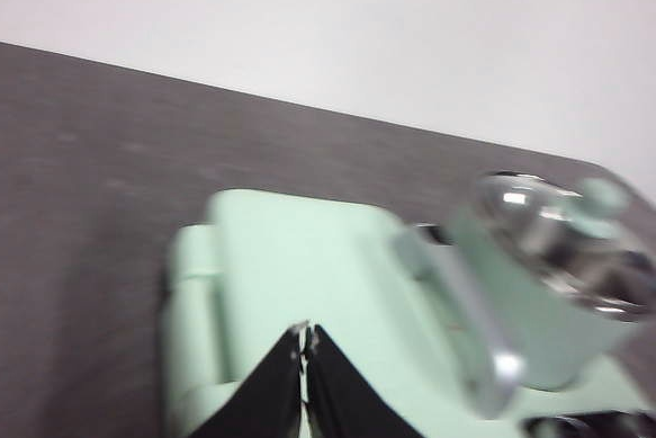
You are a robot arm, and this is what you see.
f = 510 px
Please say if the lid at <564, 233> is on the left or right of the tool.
right
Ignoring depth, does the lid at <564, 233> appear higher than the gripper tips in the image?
yes
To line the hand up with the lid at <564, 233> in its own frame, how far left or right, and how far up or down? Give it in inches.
7.6 to the right; 2.9 down
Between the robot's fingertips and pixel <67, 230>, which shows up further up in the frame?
pixel <67, 230>
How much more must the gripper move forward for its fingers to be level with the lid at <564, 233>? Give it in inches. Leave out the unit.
9.8
